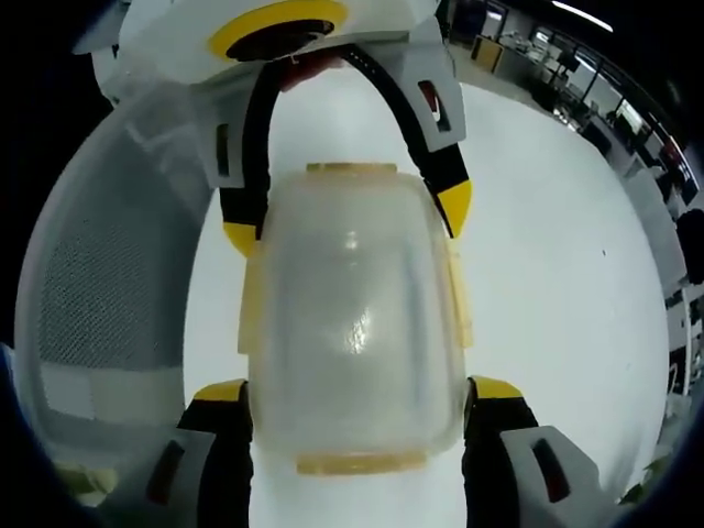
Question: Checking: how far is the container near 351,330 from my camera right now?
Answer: 5.9in

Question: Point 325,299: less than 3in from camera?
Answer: no

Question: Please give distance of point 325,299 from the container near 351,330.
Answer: 1.1in

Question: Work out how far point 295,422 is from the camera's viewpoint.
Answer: 4.8in

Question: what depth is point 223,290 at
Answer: 7.4in

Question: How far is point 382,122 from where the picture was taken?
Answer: 11.3in

